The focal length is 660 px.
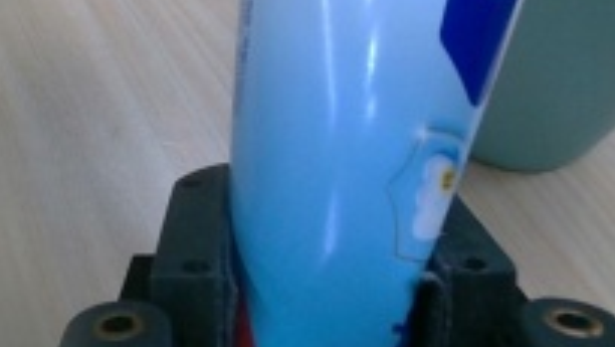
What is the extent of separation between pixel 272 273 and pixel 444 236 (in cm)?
2.2

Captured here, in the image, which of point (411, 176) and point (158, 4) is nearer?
point (411, 176)

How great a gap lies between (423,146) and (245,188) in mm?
23

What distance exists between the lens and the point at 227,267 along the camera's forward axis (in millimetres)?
79

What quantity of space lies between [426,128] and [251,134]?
0.069ft

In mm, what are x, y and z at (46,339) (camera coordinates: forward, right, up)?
(176, -73, -46)

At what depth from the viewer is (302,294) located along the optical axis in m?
0.08

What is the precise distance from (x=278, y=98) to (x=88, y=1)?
20.3 centimetres

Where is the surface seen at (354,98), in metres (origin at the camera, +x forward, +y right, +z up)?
(0.074, 0.005, 0.008)

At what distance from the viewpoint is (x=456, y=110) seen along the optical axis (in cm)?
7.4

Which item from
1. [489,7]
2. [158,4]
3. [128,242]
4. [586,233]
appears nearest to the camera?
[489,7]

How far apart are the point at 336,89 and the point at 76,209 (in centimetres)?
14.9

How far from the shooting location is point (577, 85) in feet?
0.64

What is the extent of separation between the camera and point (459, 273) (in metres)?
0.08

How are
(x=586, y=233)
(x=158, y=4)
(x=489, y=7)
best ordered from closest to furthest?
(x=489, y=7) → (x=586, y=233) → (x=158, y=4)

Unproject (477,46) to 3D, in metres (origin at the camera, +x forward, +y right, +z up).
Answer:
(0.072, 0.018, 0.014)

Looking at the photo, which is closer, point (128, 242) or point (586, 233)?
point (128, 242)

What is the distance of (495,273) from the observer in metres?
0.08

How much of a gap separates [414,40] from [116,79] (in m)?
0.18

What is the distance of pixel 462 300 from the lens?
0.08 m

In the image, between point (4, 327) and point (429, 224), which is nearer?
point (429, 224)

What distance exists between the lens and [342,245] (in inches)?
3.06

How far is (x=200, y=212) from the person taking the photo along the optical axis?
0.286 ft
